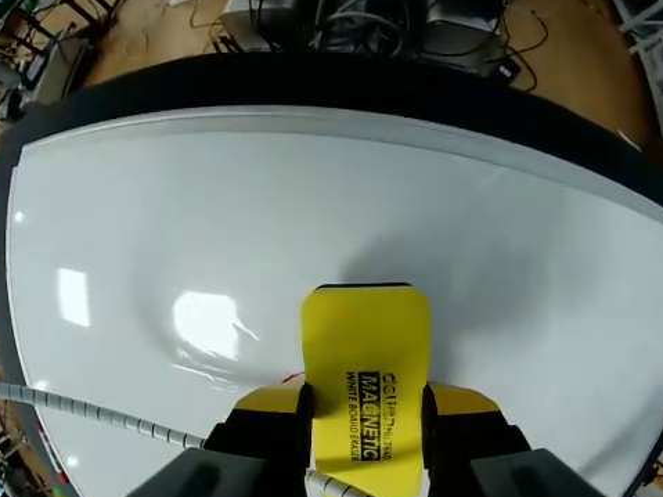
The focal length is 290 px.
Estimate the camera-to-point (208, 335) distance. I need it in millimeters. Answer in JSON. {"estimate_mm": 160}
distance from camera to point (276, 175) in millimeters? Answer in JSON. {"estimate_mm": 155}
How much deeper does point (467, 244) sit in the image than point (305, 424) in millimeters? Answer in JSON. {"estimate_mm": 70}
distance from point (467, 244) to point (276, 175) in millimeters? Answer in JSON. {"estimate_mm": 112}
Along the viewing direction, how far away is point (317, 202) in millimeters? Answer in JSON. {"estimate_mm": 154}
